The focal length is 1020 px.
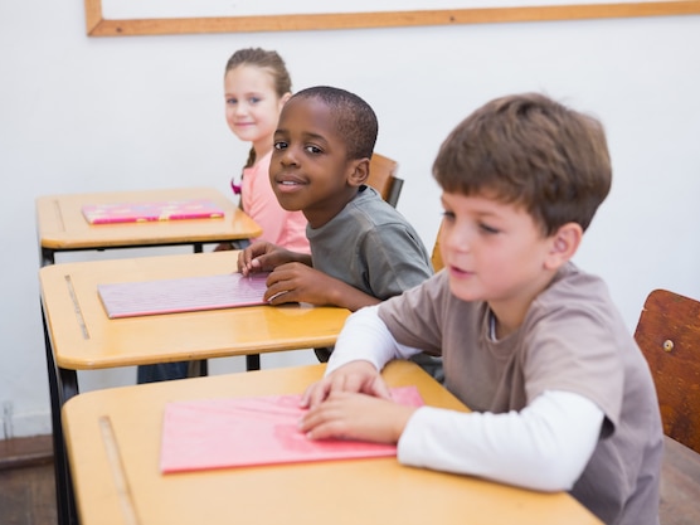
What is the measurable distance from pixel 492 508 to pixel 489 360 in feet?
1.00

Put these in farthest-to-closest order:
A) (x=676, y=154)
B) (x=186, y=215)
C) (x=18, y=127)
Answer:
(x=676, y=154), (x=18, y=127), (x=186, y=215)

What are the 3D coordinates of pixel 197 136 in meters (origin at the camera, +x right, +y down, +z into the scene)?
(-0.48, -0.39, 3.19)

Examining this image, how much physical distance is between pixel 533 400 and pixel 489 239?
0.19 m

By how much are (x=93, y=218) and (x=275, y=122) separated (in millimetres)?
625

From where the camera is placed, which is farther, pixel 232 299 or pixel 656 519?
pixel 232 299

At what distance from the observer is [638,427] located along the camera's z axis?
3.87ft

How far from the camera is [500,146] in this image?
3.64 feet

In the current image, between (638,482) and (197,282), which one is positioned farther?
(197,282)

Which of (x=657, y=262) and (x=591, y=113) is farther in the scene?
(x=657, y=262)

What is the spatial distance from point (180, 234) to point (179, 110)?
0.91 meters

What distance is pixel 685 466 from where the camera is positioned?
293 centimetres

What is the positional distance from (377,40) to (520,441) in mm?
2473

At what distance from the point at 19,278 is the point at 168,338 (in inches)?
67.6

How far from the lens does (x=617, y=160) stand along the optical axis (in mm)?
3681

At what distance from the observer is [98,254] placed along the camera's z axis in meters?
3.34

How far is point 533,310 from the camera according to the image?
1.15 metres

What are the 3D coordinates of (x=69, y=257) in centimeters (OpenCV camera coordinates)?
(-86, -2, 316)

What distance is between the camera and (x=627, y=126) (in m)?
3.66

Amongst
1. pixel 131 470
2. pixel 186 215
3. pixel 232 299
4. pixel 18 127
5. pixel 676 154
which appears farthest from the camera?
pixel 676 154

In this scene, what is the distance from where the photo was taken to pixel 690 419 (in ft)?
4.58

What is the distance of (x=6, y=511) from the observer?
278cm

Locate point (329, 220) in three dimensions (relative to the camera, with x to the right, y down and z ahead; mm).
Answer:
(-40, -79, 1954)
